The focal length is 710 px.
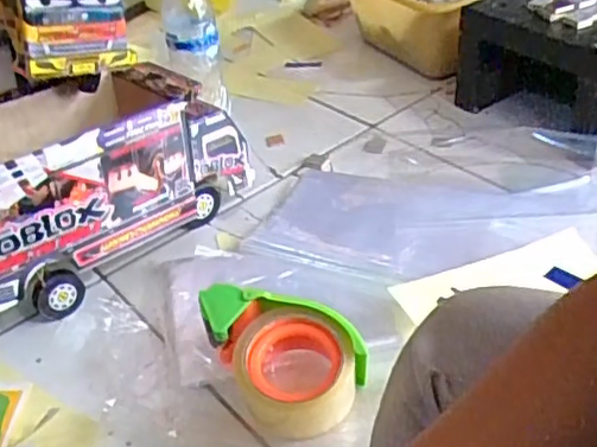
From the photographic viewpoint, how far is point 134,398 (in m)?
0.59

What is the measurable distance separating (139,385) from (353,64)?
25.25 inches

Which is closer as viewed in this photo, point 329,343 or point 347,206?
point 329,343

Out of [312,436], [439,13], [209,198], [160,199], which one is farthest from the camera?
[439,13]

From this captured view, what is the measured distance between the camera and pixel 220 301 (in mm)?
580

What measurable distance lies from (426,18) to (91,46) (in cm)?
43.7

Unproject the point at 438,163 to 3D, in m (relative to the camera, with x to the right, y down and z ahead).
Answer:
(0.162, -0.070, 0.836)

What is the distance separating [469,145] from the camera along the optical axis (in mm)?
841

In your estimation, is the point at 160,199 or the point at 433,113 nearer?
the point at 160,199

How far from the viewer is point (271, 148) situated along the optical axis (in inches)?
35.08

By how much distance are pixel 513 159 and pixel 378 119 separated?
0.638ft

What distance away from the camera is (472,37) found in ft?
2.95

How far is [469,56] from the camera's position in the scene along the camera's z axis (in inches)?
36.44

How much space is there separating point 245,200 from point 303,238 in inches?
4.85

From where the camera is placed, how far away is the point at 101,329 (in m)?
0.64

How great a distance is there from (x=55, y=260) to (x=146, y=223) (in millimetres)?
98

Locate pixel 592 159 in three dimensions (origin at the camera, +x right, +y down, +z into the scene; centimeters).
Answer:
(31.7, -6.9, 78.8)

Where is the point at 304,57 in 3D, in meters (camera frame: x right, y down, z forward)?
(0.009, -0.263, 1.127)

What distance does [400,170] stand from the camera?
2.738ft

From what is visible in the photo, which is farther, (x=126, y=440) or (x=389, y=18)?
(x=389, y=18)

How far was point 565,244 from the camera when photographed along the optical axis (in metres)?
0.69

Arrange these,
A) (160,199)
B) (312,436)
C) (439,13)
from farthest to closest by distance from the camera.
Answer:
1. (439,13)
2. (160,199)
3. (312,436)

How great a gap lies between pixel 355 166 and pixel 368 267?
0.19 m
